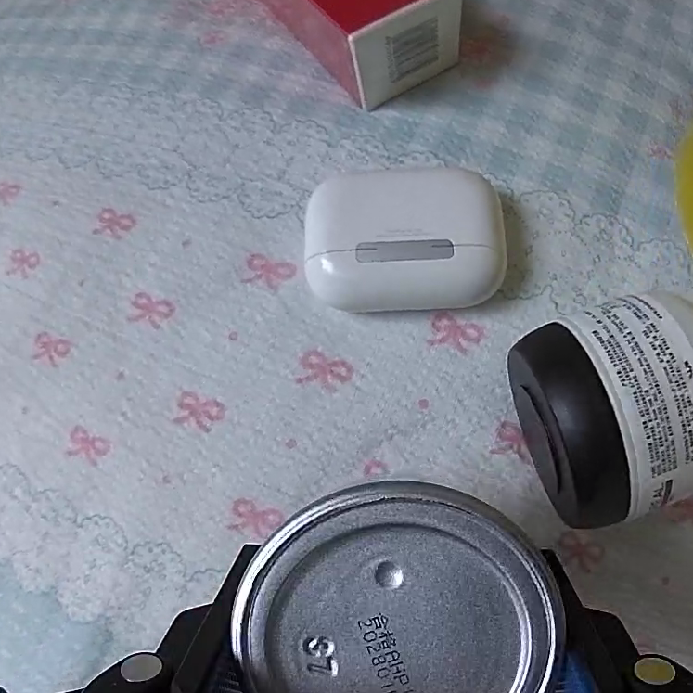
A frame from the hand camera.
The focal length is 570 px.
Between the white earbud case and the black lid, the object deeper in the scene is the white earbud case.
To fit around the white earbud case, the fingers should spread 2.1 inches.
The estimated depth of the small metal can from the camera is 3.2 inches.
